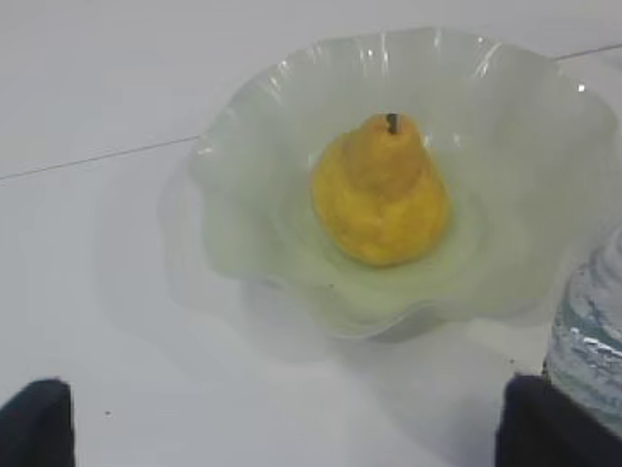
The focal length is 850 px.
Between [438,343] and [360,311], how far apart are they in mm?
42

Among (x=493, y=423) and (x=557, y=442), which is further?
(x=493, y=423)

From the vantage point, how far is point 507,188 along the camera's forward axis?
0.478 metres

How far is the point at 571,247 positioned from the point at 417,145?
100 millimetres

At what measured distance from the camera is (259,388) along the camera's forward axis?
412 mm

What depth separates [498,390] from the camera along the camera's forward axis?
40.1 centimetres

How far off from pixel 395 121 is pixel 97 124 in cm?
24.5

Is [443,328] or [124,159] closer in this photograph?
[443,328]

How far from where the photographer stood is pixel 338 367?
0.415 meters

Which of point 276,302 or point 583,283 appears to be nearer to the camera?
point 583,283

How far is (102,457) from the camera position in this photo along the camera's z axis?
394 mm

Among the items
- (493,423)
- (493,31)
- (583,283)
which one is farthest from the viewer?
(493,31)

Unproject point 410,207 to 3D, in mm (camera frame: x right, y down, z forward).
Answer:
(49, -13, 415)

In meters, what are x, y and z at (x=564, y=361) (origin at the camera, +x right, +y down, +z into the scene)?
(0.085, 0.043, 0.292)

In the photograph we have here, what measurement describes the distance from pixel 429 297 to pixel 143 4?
0.355m

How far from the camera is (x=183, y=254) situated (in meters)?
0.475

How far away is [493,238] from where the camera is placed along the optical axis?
0.460 m

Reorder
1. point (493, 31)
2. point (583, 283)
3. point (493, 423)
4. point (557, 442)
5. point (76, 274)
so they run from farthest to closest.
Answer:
point (493, 31), point (76, 274), point (493, 423), point (583, 283), point (557, 442)

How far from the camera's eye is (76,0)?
662mm

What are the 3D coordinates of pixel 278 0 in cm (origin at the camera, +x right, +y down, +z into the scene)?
(-2.5, -17.5, 63.6)

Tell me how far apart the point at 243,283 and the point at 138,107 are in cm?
17.6

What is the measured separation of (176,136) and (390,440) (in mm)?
251

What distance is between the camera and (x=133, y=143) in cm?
54.1
